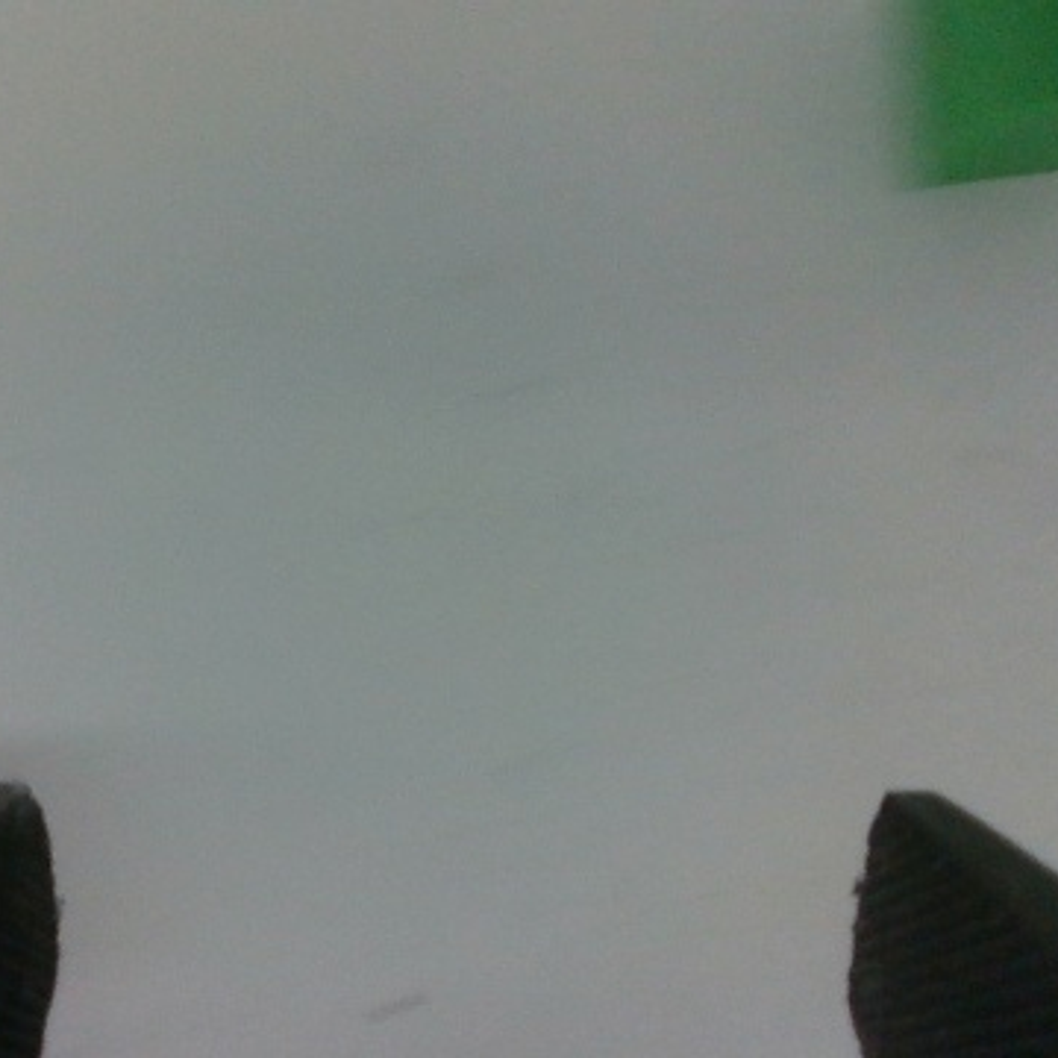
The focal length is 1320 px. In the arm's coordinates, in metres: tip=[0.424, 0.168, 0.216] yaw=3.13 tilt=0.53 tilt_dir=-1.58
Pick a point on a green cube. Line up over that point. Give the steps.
Green cube: at (1053, 77)
Spot straight below the gripper: (408, 818)
Offset right in the image: about 0.134 m
Offset up in the image: about 0.156 m
Image right, in the arm's axes = (cos(yaw), sin(yaw)) = (cos(3.13), sin(3.13)) = (-1.000, 0.012)
Image up, in the arm's axes = (-sin(yaw), cos(yaw)) = (-0.012, -1.000)
Move = offset right * image right + offset up * image up = 0.134 * (-1.000, 0.012) + 0.156 * (-0.012, -1.000) = (-0.136, -0.154) m
New position = tip + move = (0.424, 0.168) + (-0.136, -0.154) = (0.288, 0.014) m
Length of the move = sqrt((-0.136)^2 + (-0.154)^2) = 0.205 m
Lined up before moving (within 0.02 m)? 0.205 >= 0.02, so no
